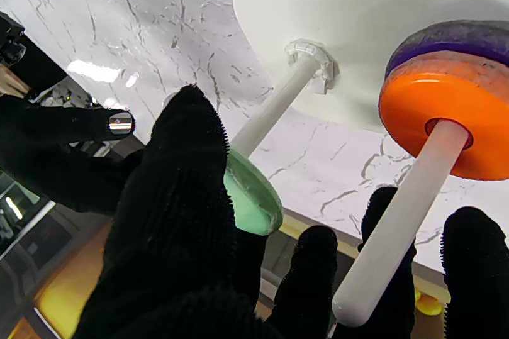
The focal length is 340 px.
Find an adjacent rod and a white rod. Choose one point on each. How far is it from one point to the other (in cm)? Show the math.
Adjacent rod: at (397, 226), depth ≈ 9.3 cm
White rod: at (272, 109), depth ≈ 14.6 cm
Difference across the image ≈ 5.4 cm
Depth difference = 14.6 − 9.3 = 5.3 cm
Straight-line distance = √(difference across the image² + depth difference²) = √(5.4² + 5.3²) = 7.6 cm
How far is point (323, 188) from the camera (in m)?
0.375
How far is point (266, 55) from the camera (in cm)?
17.1
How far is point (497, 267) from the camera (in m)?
0.117
